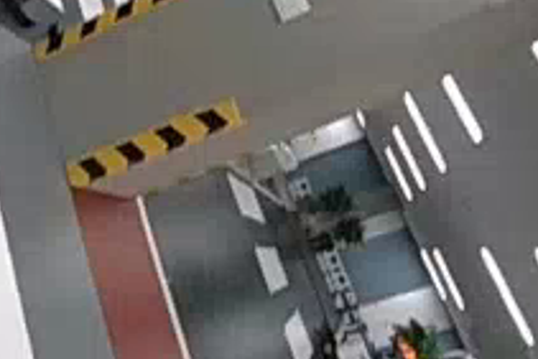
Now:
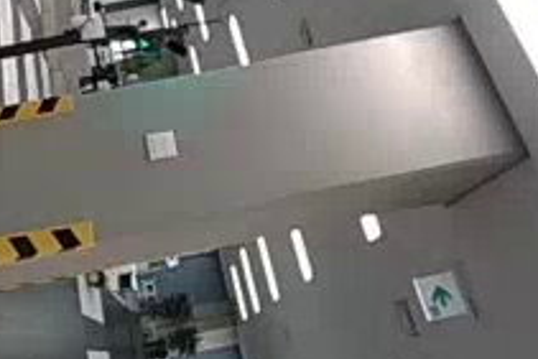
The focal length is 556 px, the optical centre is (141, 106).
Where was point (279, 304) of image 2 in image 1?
[447, 175]
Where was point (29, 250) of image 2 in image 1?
[177, 139]
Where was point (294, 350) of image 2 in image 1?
[475, 217]
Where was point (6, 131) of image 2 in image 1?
[128, 28]
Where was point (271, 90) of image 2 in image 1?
out of view
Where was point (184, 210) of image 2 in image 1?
[331, 64]
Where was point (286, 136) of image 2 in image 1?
out of view
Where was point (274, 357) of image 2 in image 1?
[451, 230]
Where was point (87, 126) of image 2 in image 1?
[207, 3]
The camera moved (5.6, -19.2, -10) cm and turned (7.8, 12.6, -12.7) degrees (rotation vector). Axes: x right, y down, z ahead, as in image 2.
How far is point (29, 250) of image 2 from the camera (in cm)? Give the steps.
Match in image 1: (177, 139)
Lens distortion: small
With the camera's turn undone = (177, 139) rotated by (-7.8, -12.6, 12.7) degrees = (37, 210)
Shift in y = 210 - 250 = -40 px
Pixels from centre = 210 - 106 = 104 px
Depth = (focal length * move down - pixels from centre * move ahead) / shift = (556 * (-19.2) - 104 * (-10)) / (-40) = (-10675.2 - (-1040)) / (-40) = -9635.2 / (-40) = 240.9 cm
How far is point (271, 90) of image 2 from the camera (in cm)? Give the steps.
Match in image 1: out of view, so can't triangulate
Depth by eye ~ 257.5 cm
